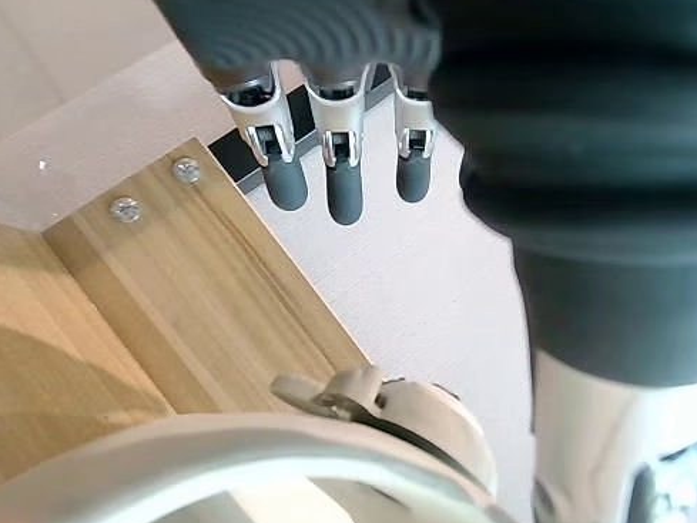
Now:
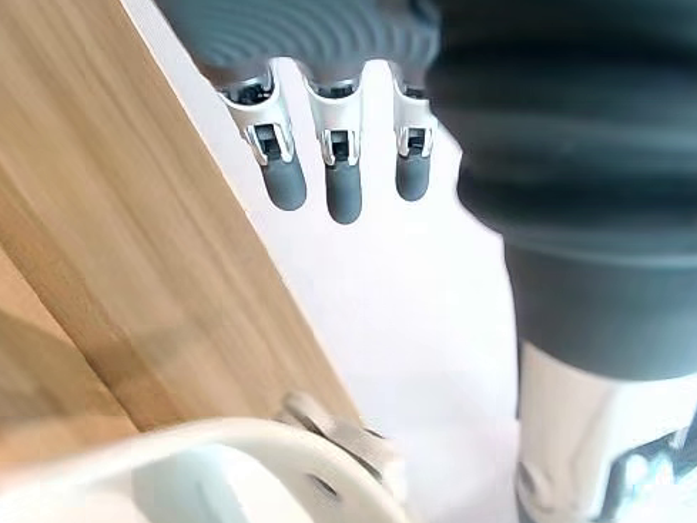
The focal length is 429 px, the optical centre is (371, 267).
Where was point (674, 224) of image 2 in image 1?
on the gripper
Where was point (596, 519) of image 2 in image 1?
on the gripper
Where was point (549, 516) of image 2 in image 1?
on the gripper
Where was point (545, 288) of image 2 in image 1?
on the gripper
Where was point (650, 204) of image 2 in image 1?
on the gripper
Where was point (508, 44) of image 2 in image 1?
on the gripper
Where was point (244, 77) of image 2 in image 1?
on the gripper
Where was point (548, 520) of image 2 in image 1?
on the gripper
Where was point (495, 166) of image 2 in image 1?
on the gripper
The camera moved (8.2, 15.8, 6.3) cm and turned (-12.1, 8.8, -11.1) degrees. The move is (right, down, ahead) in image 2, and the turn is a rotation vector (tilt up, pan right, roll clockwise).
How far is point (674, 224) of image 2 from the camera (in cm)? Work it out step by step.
Same point in image 1: it moves with the camera, so can't triangulate
Depth ≈ 4.2 cm
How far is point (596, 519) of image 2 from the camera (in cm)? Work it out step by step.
Same point in image 1: it moves with the camera, so can't triangulate
Depth ≈ 5.7 cm
